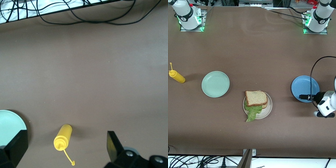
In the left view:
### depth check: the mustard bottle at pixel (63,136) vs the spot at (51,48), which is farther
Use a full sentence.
Between the spot at (51,48) and the mustard bottle at pixel (63,136), the one that lies farther from the camera is the spot at (51,48).

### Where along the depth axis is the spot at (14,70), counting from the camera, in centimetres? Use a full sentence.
Relative to the camera, the spot at (14,70) sits at a depth of 57 cm.

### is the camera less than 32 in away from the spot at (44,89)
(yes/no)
Yes.

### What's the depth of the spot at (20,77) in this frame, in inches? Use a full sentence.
The spot at (20,77) sits 22 in from the camera.

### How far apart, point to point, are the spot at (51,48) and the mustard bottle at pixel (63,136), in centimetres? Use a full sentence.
The segment joining the spot at (51,48) and the mustard bottle at pixel (63,136) has a length of 36 cm.

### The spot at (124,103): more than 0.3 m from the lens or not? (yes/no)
Yes.

